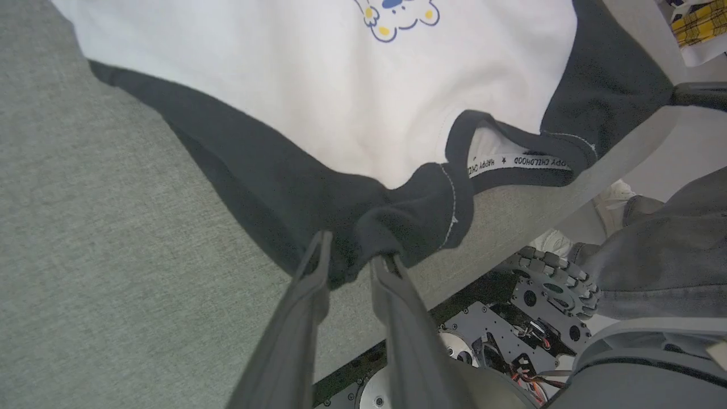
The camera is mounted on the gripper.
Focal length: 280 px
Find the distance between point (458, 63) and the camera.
The camera is 18.7 cm from point (458, 63).
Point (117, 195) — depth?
The camera is 12.1 cm from point (117, 195).
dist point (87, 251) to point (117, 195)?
~2.7 cm
